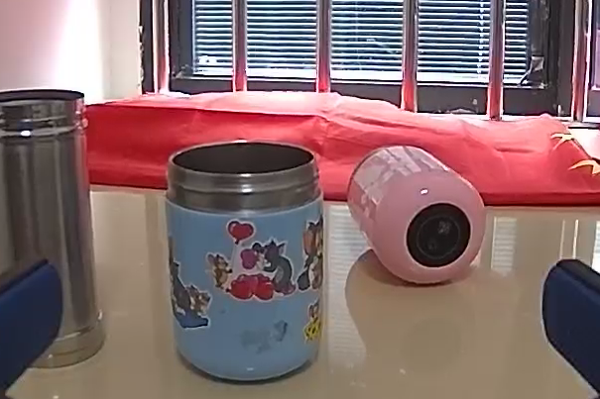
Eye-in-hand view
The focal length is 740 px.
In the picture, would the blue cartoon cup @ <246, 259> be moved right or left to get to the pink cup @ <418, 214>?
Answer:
right
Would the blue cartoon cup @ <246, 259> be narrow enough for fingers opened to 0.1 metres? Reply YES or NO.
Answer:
YES
